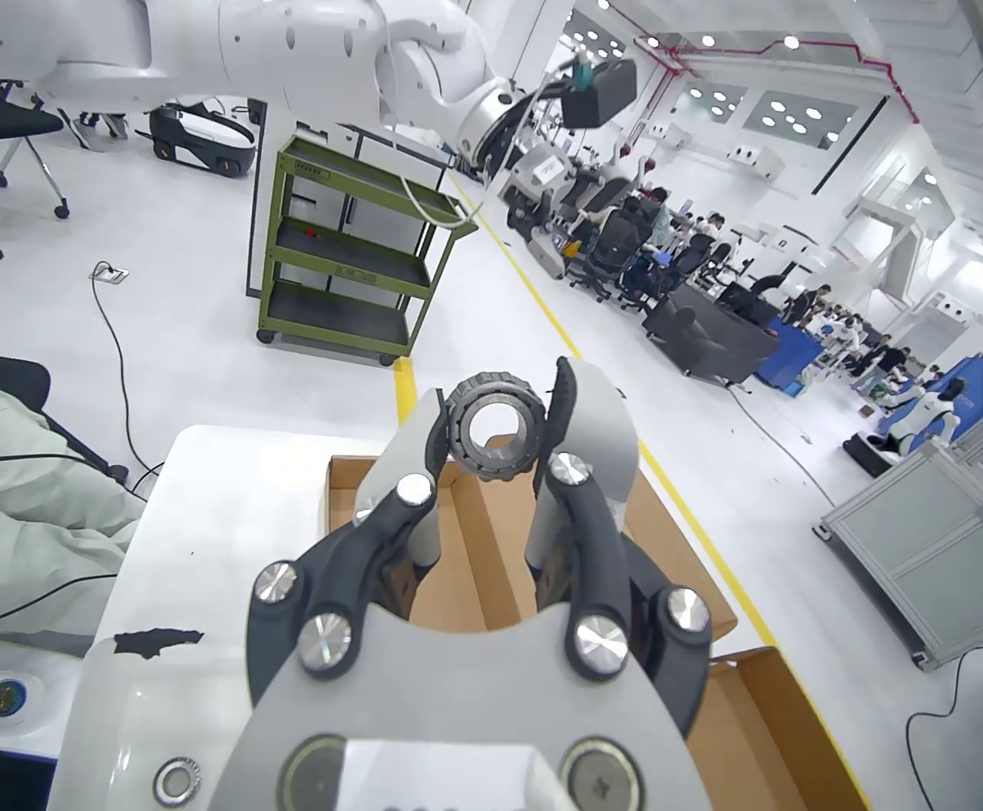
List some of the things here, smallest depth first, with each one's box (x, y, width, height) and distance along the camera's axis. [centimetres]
small metal ring: [560, 737, 84, 74]; 4.6 cm
white humanoid robot: [0, 0, 710, 811]; 5.0 cm
brown cardboard box: [326, 457, 541, 354]; 30.0 cm
grey metal cabinet: [247, 107, 203, 199]; 150.1 cm
green utility cart: [257, 135, 220, 231]; 153.9 cm
dark grey sofa: [643, 284, 136, 101]; 288.6 cm
black office chair: [647, 233, 66, 73]; 343.9 cm
black office chair: [568, 210, 76, 93]; 349.1 cm

